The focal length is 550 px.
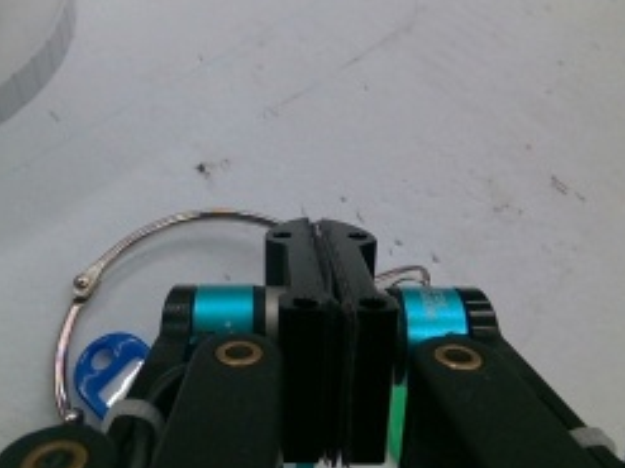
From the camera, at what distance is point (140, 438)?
0.061 metres

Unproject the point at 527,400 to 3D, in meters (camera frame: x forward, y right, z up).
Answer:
(0.065, 0.025, -0.019)

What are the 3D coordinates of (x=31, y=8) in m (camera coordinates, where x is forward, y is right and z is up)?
(0.198, -0.105, 0.085)

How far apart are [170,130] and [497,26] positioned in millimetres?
181

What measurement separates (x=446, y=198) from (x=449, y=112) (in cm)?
4.8

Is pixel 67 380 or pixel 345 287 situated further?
pixel 67 380

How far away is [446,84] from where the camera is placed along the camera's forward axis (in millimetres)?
252

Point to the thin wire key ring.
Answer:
[107, 269]

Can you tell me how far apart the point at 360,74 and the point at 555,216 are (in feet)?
0.323

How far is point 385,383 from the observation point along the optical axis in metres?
0.084

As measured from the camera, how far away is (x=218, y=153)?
0.200 meters

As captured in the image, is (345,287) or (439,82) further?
(439,82)

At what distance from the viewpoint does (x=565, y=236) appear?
0.723ft

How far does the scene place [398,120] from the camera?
0.232 m

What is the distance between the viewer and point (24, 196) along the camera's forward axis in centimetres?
17.1

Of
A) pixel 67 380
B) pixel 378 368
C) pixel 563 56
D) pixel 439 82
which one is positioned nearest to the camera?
pixel 378 368

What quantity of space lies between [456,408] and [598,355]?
0.507ft

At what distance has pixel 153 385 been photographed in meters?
0.072
